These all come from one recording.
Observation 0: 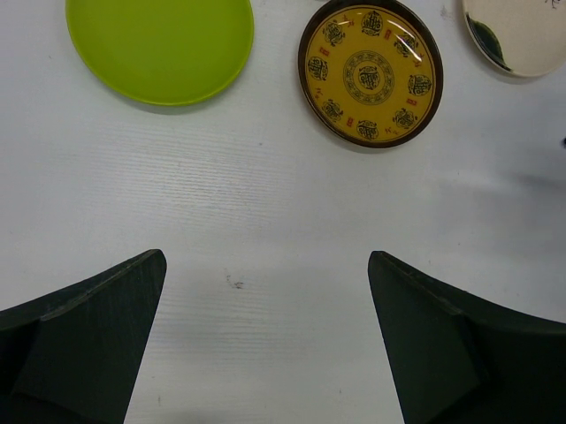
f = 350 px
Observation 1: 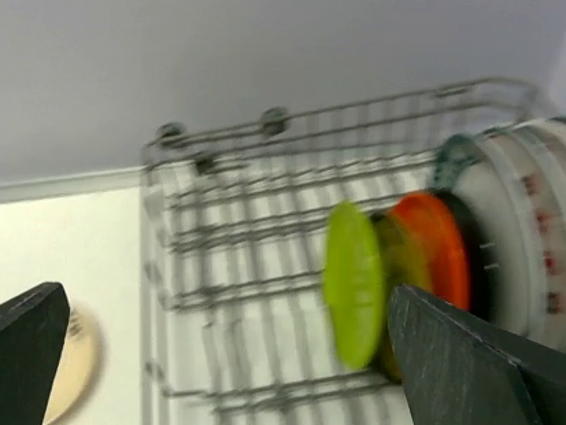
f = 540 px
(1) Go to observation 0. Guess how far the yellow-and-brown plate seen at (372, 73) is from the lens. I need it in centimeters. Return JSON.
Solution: {"value_cm": 34}
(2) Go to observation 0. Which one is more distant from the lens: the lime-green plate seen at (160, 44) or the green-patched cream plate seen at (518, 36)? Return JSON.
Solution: {"value": "green-patched cream plate"}
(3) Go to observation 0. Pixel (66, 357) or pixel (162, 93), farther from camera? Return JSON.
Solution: {"value": "pixel (162, 93)"}
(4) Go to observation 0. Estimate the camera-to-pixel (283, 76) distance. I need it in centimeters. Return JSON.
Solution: {"value_cm": 32}
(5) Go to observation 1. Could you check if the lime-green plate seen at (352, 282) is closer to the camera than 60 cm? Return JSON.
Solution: {"value": true}
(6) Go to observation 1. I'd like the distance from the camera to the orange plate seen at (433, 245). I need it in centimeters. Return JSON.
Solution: {"value_cm": 43}
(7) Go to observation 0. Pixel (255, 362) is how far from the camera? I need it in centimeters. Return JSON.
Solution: {"value_cm": 31}
